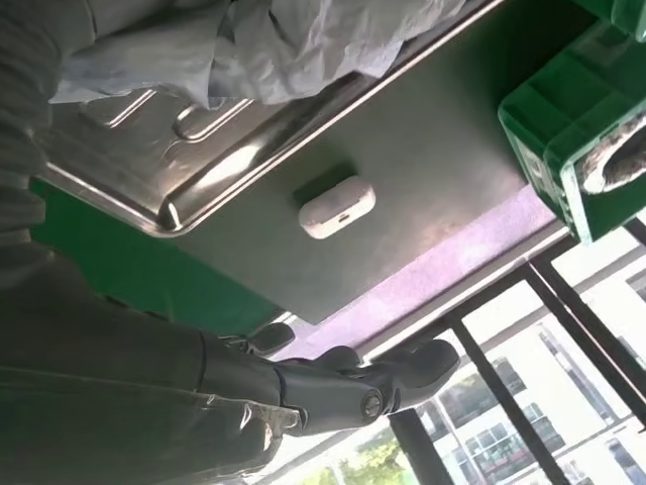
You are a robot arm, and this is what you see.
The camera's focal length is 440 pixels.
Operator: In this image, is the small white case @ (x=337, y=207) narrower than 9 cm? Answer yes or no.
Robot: Yes
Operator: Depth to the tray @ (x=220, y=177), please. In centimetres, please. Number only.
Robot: 29.7
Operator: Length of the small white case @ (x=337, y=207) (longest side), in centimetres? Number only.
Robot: 8.6
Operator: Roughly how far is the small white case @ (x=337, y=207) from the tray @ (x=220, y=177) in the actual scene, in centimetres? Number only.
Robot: 18.2
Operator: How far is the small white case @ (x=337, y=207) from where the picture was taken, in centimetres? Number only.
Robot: 46.1
